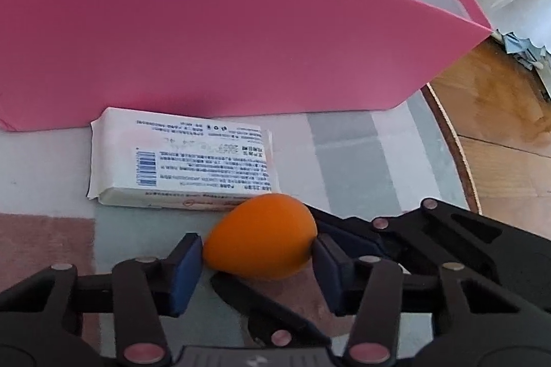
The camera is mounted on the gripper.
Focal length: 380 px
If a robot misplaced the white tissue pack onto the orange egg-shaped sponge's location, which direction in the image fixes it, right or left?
left
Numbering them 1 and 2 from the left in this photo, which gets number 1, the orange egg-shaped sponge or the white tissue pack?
the white tissue pack
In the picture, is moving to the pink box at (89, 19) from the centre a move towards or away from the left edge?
towards
